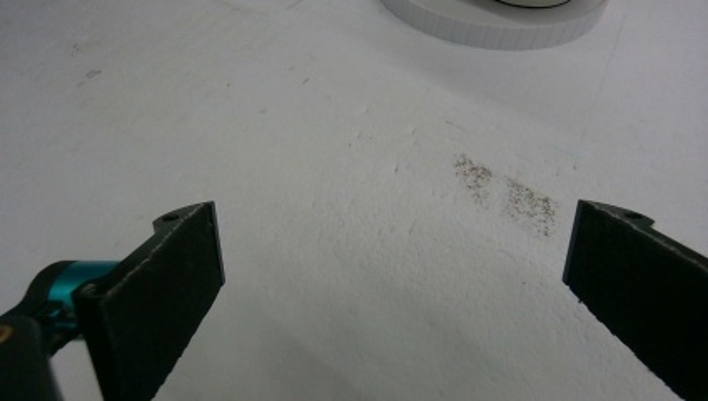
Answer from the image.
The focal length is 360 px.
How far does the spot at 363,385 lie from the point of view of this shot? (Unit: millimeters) I'd estimate 124 mm.
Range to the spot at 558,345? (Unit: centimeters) It's 13.1 cm away.
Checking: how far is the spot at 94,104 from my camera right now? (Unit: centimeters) About 20.0 cm from the camera.
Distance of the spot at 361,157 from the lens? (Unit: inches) I'd say 7.0 in.
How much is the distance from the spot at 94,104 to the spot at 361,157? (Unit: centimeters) Around 15.3 cm, point to point.
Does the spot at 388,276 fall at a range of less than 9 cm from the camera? No
